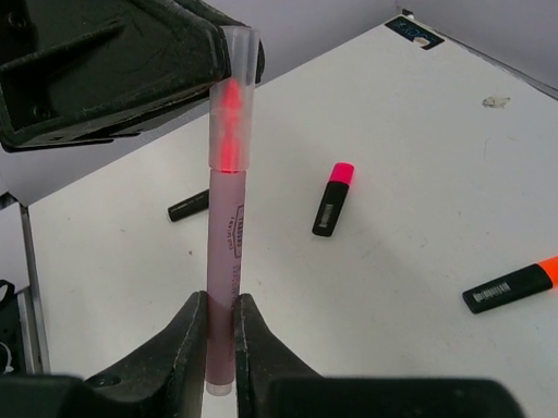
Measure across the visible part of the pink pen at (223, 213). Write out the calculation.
Actual size: about 11.7 cm
Edge pixels: (210, 393), (237, 28)
Apparent size = sqrt((237 - 210)^2 + (393 - 28)^2) = 366 px
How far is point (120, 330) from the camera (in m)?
0.505
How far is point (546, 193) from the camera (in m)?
0.456
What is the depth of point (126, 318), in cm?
51.2
